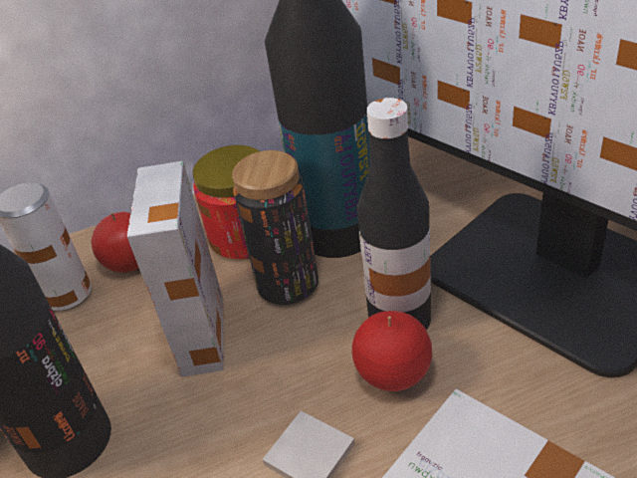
In this image, the depth of the bottle seen at (394, 219) is roughly 56.2 cm.
In camera coordinates, the box seen at (178, 267) has a depth of 56.5 cm.
The range from the camera to the tile seen at (309, 449) is 56.9 cm.
The jar seen at (276, 226) is at a depth of 63.4 cm.
Judging by eye, the surface at (371, 359) is 57.9 cm from the camera.
